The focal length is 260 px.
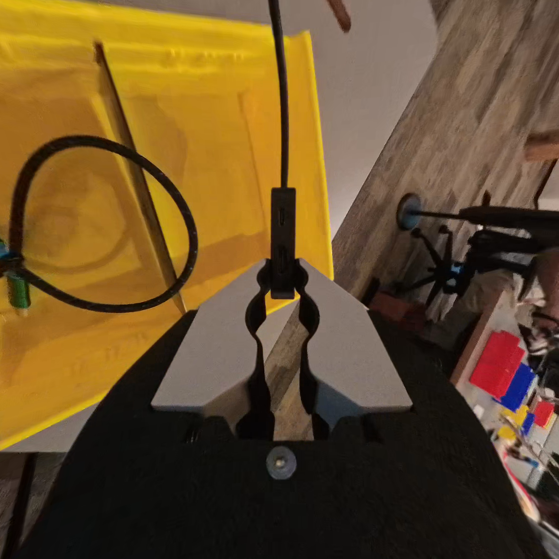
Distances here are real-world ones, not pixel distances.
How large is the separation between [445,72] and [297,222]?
203.7 cm

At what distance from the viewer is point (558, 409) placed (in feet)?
8.250

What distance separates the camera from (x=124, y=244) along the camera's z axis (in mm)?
252

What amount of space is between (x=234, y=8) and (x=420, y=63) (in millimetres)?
333

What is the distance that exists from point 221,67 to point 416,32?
0.384 metres

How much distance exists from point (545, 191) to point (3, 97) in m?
4.585

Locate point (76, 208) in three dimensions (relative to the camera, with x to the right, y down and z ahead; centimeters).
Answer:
(-17.4, -6.0, 22.6)

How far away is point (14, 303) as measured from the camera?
0.672 feet

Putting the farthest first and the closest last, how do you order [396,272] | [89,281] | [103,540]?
1. [396,272]
2. [89,281]
3. [103,540]

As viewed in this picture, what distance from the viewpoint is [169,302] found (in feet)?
0.926

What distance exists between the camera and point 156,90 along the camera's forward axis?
229 mm

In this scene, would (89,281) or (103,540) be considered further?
(89,281)

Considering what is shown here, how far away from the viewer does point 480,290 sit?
1412 mm

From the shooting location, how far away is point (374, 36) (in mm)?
360

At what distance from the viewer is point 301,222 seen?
10.96 inches

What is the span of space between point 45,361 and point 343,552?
0.266 m

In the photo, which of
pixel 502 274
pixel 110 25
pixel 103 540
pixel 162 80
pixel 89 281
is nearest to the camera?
pixel 103 540

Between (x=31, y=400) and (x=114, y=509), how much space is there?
0.656ft

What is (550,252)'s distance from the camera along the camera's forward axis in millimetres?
1307

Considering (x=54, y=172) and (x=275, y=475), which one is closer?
(x=275, y=475)

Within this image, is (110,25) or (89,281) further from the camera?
(89,281)

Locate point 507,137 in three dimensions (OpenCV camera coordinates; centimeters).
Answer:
(203.4, -125.9, 228.7)

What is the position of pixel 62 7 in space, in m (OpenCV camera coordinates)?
(-0.104, -0.131, 0.129)
